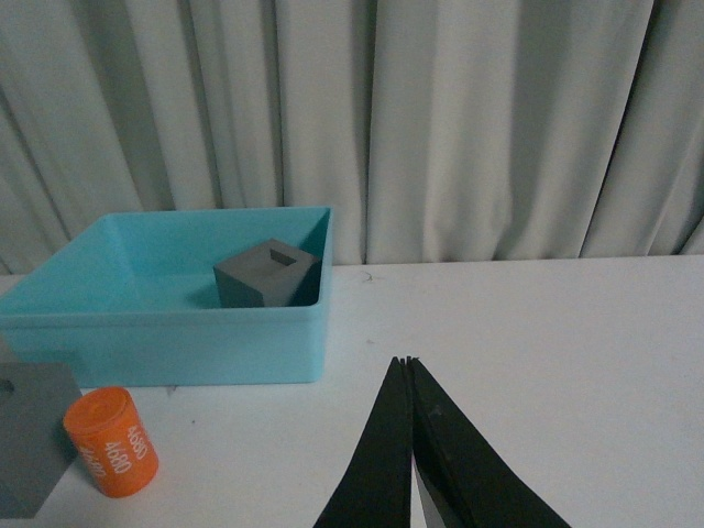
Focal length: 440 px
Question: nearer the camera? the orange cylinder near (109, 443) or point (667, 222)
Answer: The orange cylinder near (109, 443)

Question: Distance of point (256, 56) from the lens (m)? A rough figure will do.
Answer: 0.49 meters

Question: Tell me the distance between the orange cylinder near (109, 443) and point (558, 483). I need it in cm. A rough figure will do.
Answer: 35 centimeters

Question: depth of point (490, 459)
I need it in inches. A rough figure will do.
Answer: 3 inches

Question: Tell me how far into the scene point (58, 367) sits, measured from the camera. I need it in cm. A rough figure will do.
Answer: 37 centimeters

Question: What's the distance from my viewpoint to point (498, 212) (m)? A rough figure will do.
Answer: 0.63 meters

